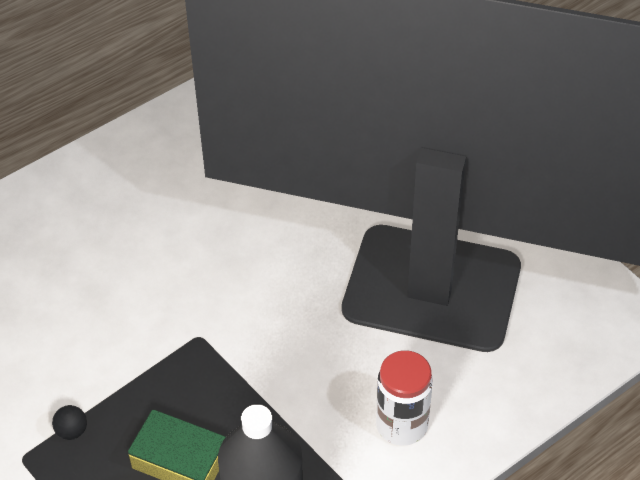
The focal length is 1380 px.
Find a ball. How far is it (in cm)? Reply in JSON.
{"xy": [69, 422], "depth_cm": 169.0}
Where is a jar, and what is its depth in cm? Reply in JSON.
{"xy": [403, 397], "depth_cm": 162.3}
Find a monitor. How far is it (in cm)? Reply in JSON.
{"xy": [430, 139], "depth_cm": 163.1}
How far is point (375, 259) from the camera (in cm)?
188.1
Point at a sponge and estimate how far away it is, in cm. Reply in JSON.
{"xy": [175, 449], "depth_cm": 166.3}
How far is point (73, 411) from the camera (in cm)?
169.7
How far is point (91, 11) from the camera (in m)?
3.13
